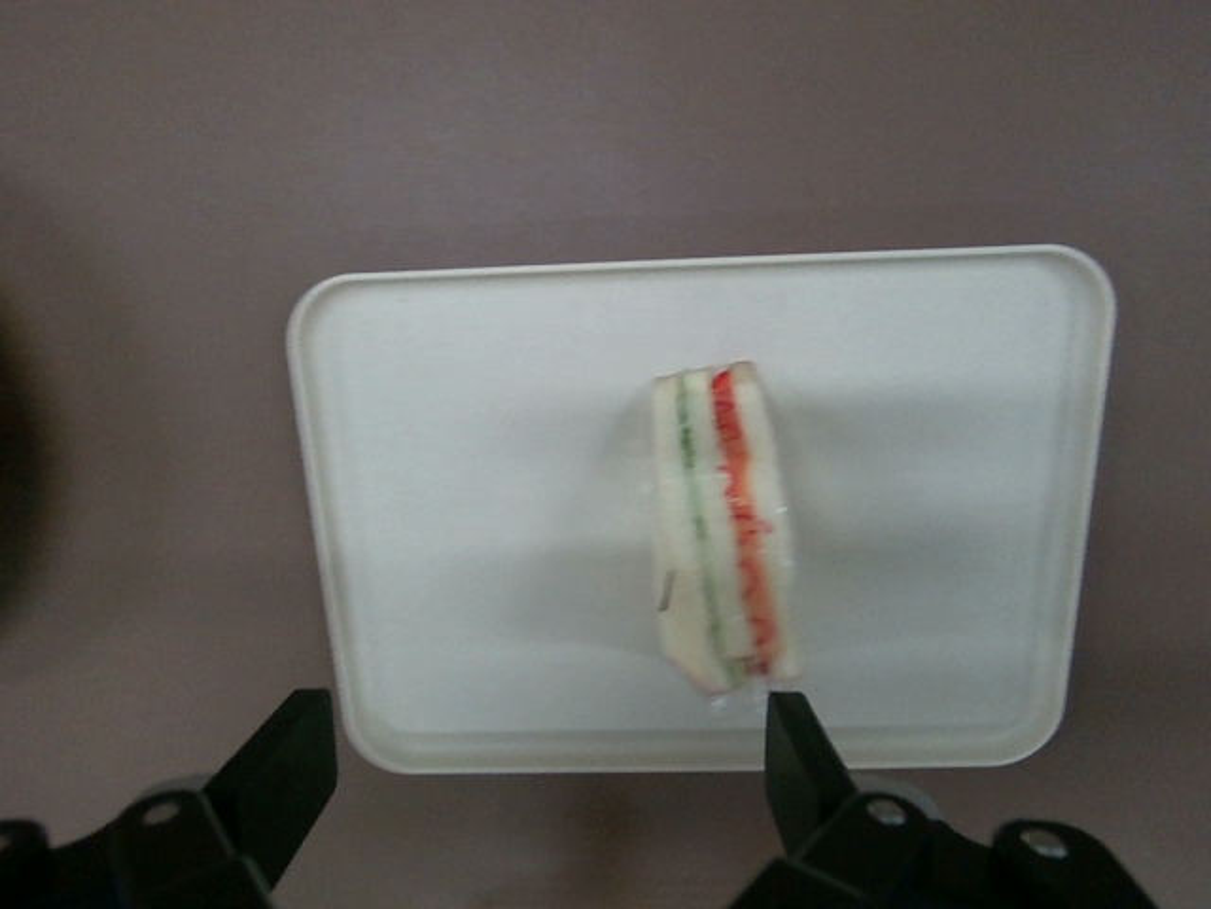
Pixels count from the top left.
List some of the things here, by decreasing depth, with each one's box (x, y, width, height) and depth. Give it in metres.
1. white plastic tray: [290, 246, 824, 527]; 0.363 m
2. wrapped sandwich: [653, 362, 147, 333]; 0.292 m

